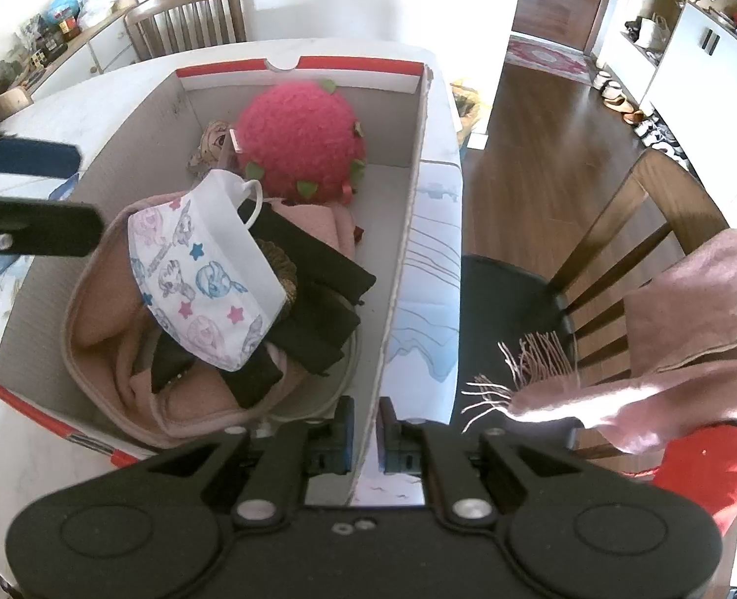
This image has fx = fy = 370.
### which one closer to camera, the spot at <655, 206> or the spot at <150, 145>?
The spot at <150, 145>.

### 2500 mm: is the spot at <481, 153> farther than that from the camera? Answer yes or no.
No.

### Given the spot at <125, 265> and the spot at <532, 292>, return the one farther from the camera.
The spot at <532, 292>.

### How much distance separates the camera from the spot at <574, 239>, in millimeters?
1200 mm.

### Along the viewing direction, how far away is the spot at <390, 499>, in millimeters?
196 mm.

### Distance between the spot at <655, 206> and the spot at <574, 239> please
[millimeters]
669 mm.

